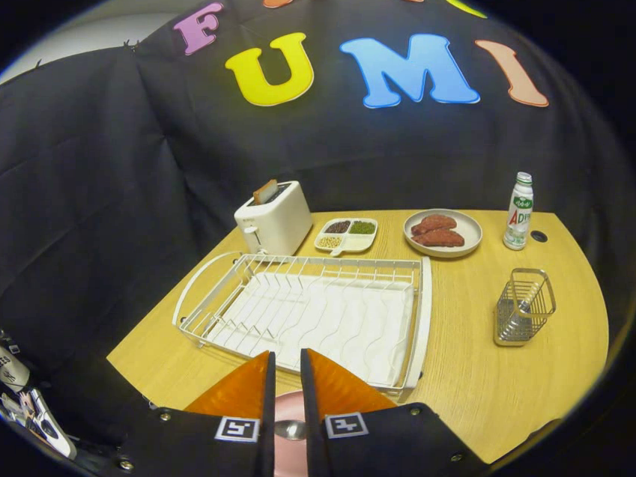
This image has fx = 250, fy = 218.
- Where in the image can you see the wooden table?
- (475, 381)
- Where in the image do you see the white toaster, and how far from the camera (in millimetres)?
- (273, 219), 552 mm
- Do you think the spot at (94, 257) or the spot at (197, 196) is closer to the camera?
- The spot at (94, 257).
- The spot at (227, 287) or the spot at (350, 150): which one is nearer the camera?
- The spot at (227, 287).
